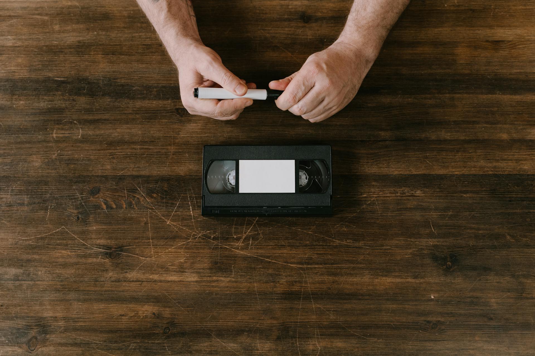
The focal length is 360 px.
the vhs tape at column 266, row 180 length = 189 millimetres
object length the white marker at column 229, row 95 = 120 millimetres
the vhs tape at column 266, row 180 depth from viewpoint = 520 millimetres
